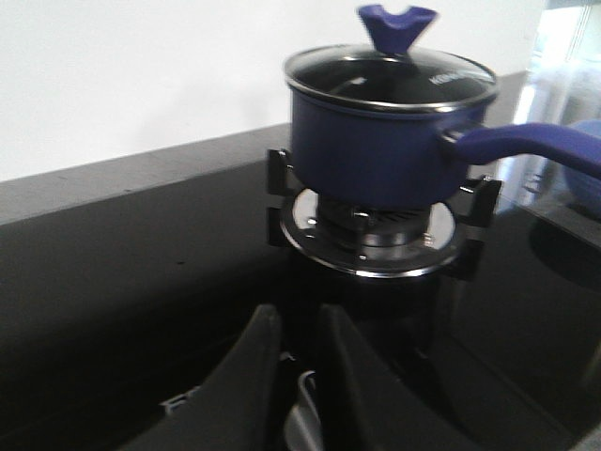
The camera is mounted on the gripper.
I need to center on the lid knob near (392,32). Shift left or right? Hmm, right.
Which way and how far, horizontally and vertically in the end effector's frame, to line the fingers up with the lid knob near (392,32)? You'd move 6.9 centimeters to the right and 7.2 centimeters up.
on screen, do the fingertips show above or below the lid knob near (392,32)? In the photo, the fingertips are below the lid knob near (392,32).
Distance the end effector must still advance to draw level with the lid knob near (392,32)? 25.4 centimeters.
